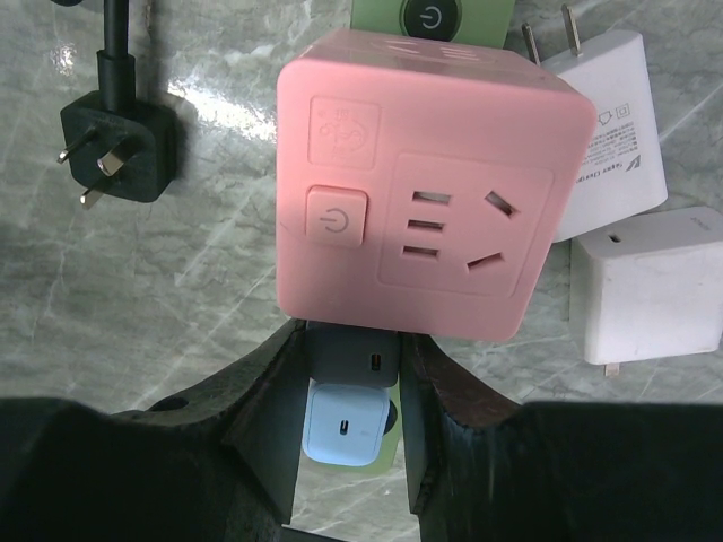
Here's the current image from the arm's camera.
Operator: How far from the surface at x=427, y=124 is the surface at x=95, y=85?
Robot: I'd say 15.1 centimetres.
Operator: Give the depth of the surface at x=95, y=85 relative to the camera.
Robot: Approximately 16.8 centimetres.
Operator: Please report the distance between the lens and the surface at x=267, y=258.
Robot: Roughly 20.5 centimetres from the viewpoint.
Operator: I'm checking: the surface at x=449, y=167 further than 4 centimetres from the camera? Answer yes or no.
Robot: yes
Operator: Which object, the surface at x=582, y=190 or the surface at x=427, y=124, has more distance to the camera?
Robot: The surface at x=582, y=190, I'd say.
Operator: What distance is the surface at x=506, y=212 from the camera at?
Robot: That's 9.0 centimetres.
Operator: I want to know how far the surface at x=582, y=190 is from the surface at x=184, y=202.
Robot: It comes to 15.9 centimetres.
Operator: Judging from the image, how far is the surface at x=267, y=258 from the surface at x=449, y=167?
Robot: Somewhere around 13.6 centimetres.
